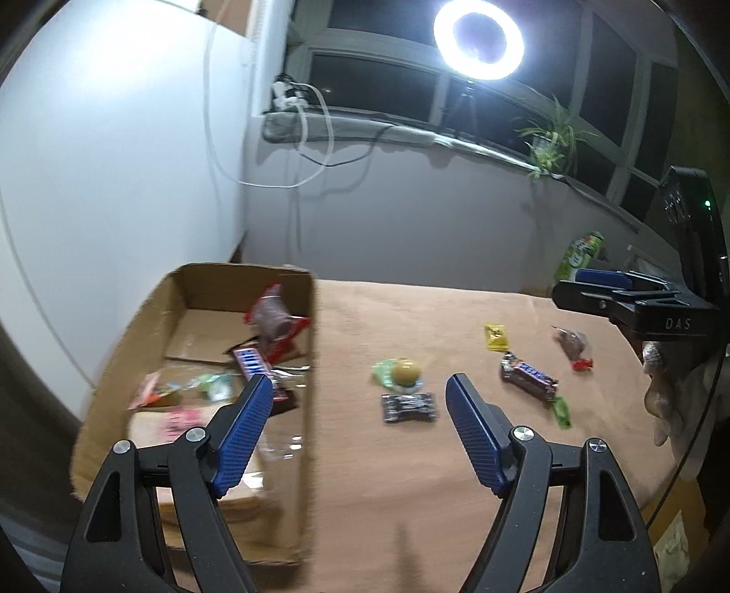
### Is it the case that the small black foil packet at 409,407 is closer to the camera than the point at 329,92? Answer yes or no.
yes

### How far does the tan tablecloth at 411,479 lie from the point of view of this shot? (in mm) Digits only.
191

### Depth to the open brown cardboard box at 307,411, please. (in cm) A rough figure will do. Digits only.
23

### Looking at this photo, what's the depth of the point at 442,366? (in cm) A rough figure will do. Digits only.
29

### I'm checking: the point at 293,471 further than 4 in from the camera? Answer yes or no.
yes

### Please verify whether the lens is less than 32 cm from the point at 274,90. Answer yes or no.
no

